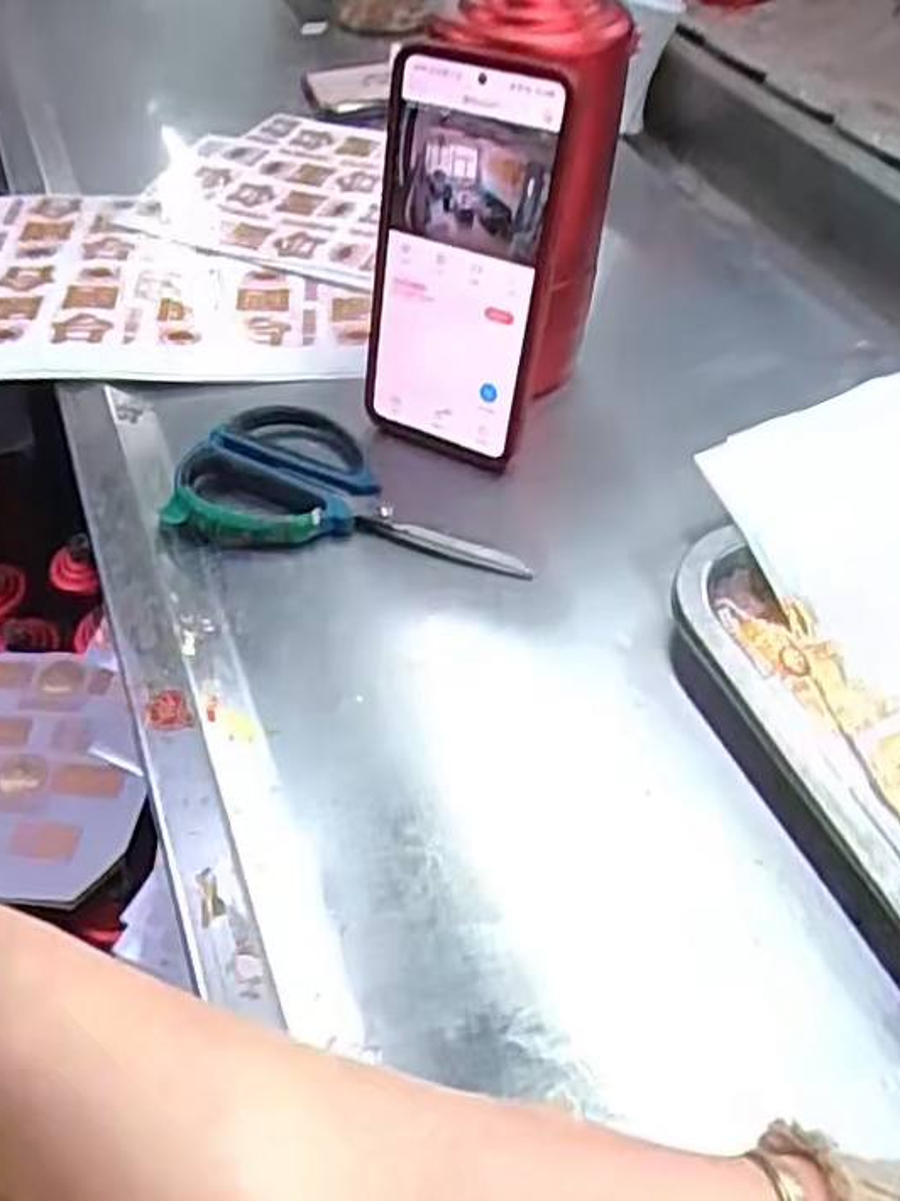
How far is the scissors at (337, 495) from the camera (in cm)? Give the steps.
Edge pixels: (160, 527), (527, 567)
Actual size parallel to the image plane ≈ 16.8 cm
Size in the image = √((527 − 160)² + (567 − 527)²) = 369 px
Focal length ≈ 1040 px
Distance from the camera = focal length × actual size ÷ size in the image = 1040 × 16.8 ÷ 369 = 47.3 cm
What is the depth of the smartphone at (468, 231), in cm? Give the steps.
Edge pixels: (488, 54), (430, 448)
Actual size parallel to the image plane ≈ 17.4 cm
Size in the image = √((488 − 430)² + (448 − 54)²) = 398 px
Distance from the camera = focal length × actual size ÷ size in the image = 1040 × 17.4 ÷ 398 = 45.5 cm
